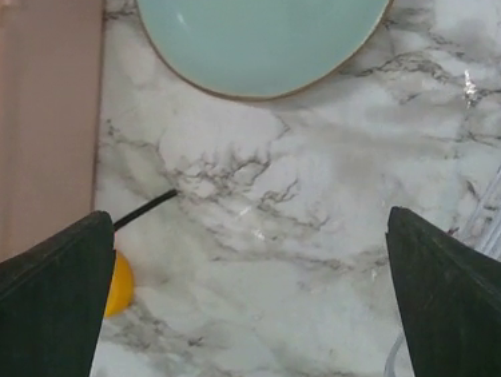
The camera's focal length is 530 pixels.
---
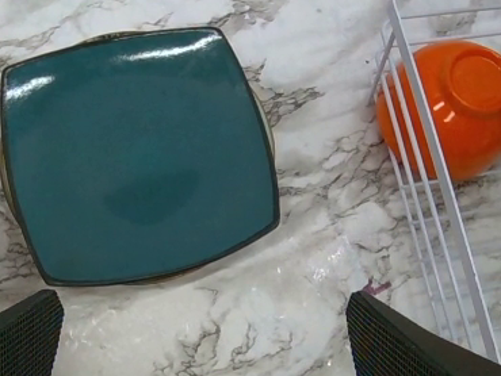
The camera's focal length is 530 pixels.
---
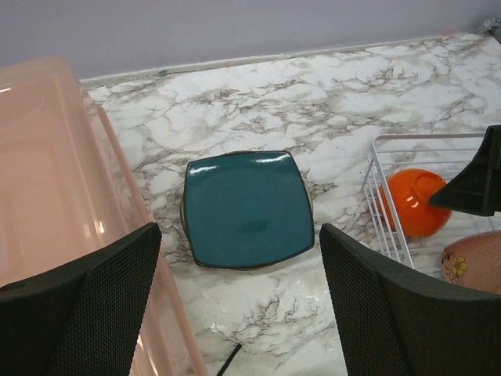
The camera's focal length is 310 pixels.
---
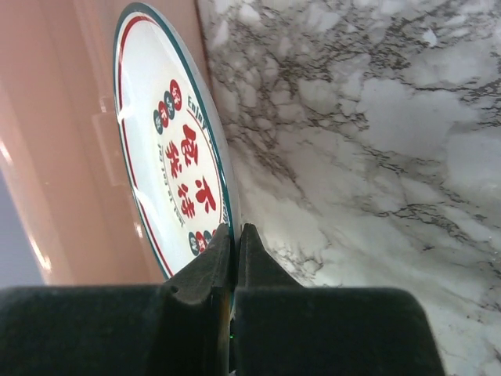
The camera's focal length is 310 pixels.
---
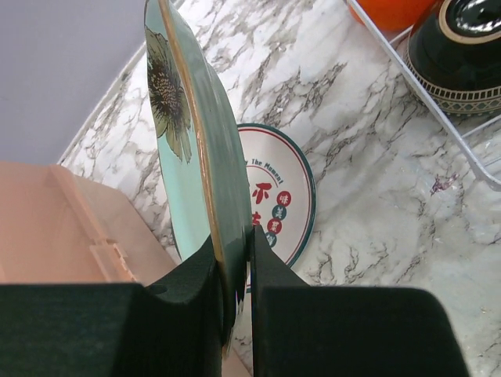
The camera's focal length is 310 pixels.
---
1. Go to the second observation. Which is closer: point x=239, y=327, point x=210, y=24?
Point x=239, y=327
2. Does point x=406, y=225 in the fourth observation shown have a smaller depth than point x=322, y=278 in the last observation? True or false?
True
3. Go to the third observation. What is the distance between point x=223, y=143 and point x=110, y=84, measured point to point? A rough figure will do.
Around 28 cm
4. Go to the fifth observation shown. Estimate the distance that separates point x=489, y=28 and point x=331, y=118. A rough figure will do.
Around 16 cm
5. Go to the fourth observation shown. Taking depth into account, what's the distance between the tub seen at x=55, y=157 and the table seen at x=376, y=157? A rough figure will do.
Around 27 cm
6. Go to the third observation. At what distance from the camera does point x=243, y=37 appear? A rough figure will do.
Around 64 cm
